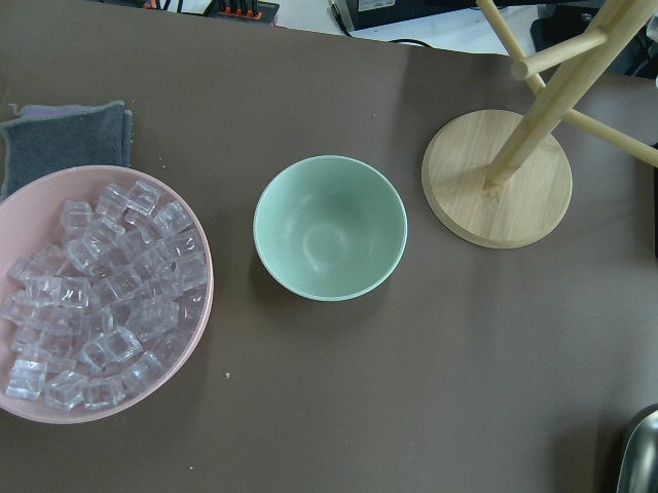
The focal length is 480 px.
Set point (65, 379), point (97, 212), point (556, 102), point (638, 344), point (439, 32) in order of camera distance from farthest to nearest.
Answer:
point (439, 32) > point (638, 344) > point (97, 212) > point (65, 379) > point (556, 102)

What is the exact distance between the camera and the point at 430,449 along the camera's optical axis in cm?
41.6

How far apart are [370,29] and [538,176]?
0.334 metres

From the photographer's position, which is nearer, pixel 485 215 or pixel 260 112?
pixel 485 215

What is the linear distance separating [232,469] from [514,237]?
0.335 m

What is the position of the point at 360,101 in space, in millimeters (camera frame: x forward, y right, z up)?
(514, 33, 156)

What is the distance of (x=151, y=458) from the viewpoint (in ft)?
1.353

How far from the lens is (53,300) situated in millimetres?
404

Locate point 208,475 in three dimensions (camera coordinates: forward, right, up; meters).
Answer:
(0.409, -0.105, -0.198)

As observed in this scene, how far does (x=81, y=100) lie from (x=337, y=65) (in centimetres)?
28.1

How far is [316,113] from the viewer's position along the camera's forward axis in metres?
0.510

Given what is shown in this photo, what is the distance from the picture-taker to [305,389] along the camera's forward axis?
1.411 ft

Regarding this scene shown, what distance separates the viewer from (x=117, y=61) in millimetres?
528

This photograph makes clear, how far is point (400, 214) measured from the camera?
41.8cm

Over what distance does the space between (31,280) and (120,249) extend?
0.078m

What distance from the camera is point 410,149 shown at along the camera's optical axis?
1.634ft

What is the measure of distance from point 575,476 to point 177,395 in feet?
1.168

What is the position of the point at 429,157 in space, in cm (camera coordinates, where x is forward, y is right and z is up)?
(48.4, 10.1, 8.9)

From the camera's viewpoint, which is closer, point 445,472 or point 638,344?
point 445,472

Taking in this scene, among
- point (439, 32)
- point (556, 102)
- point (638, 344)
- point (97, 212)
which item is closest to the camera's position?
point (556, 102)

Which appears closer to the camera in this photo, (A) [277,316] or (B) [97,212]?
(B) [97,212]

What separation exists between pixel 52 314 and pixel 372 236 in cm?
28.6

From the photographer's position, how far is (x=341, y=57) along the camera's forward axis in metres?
0.530
